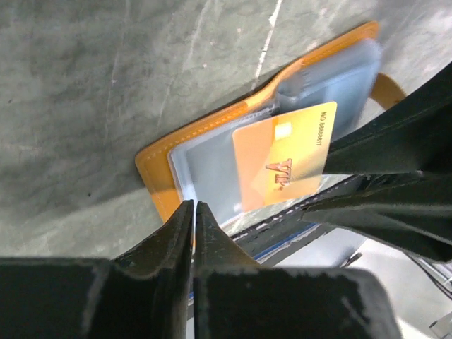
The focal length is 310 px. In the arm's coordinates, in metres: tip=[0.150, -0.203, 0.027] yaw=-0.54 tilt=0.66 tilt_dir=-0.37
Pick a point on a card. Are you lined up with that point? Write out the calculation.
Card: pixel (282, 144)
Spot straight below the gripper: (179, 189)
Offset right in the picture ≈ 0.058 m
Offset up in the picture ≈ 0.012 m
Picture right, in the arm's axes = (cos(yaw), sin(yaw)) = (cos(-0.54), sin(-0.54)) = (0.858, -0.514)
Picture up, in the arm's axes = (-sin(yaw), cos(yaw)) = (0.514, 0.858)
Move = offset right × picture right + offset up × picture up = 0.058 × (0.858, -0.514) + 0.012 × (0.514, 0.858) = (0.056, -0.020) m
Goal = tip + move = (0.150, -0.203) + (0.056, -0.020) = (0.206, -0.223) m
Length of the move = √(0.056² + (-0.020)²) = 0.059 m
Lined up (within 0.02 m)? 0.059 ≥ 0.02, so no
